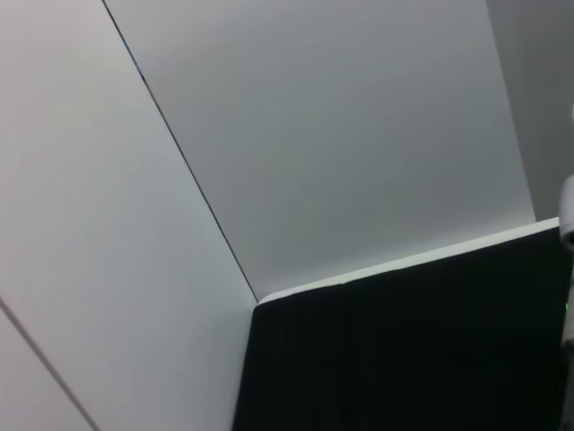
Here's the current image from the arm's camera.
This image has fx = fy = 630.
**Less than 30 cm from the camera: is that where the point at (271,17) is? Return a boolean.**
False

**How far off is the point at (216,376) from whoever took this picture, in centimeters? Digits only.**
73

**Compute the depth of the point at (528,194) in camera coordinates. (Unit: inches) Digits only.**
33

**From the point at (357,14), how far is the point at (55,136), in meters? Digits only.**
0.37

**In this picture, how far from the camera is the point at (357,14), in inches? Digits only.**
28

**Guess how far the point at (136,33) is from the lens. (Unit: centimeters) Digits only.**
72

